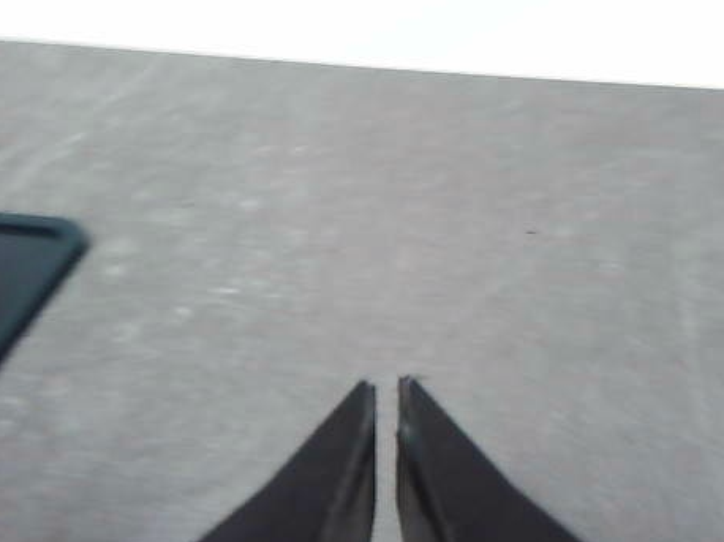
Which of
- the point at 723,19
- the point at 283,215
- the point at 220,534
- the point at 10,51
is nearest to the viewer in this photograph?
the point at 220,534

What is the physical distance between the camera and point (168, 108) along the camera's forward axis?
1.969 ft

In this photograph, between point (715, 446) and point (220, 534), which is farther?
point (715, 446)

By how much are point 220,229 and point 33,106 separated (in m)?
0.253

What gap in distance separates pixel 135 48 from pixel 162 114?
171 mm

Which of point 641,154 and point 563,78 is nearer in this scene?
point 641,154

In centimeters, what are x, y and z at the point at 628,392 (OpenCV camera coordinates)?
(12.9, 5.9, 34.6)

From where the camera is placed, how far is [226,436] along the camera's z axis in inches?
12.53

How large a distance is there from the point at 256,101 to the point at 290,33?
0.377 feet

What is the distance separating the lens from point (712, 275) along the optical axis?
0.429m

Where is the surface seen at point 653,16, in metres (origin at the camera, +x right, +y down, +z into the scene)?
(0.273, -0.238, 0.651)

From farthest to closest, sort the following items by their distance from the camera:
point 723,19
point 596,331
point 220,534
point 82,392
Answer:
point 723,19 > point 596,331 > point 82,392 > point 220,534

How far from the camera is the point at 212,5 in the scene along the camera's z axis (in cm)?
68.7

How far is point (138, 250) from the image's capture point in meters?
0.431

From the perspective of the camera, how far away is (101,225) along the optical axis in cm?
45.1

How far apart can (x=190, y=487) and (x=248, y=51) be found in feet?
1.693

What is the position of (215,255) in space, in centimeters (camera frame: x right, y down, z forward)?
(-8.7, -1.0, 42.9)

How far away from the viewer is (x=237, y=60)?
0.702 meters

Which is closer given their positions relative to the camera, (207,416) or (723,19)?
(207,416)

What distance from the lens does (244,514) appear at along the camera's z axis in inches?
3.27

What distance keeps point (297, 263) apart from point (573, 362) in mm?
166

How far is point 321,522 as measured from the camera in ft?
0.265

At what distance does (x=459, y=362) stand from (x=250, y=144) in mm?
276
